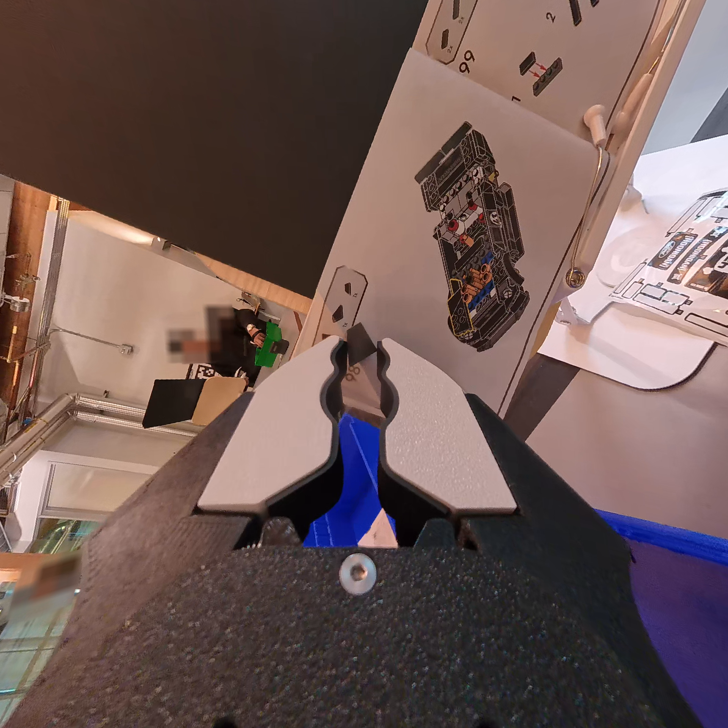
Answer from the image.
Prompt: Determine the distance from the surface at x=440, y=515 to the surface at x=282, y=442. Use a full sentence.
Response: A straight line from the surface at x=440, y=515 to the surface at x=282, y=442 would be 4.0 centimetres long.

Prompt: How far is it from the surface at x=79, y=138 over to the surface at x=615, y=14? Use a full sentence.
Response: The vector from the surface at x=79, y=138 to the surface at x=615, y=14 has a length of 29.9 centimetres.

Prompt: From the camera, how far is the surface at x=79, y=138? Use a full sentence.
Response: The camera's distance to the surface at x=79, y=138 comes out to 15.8 centimetres.

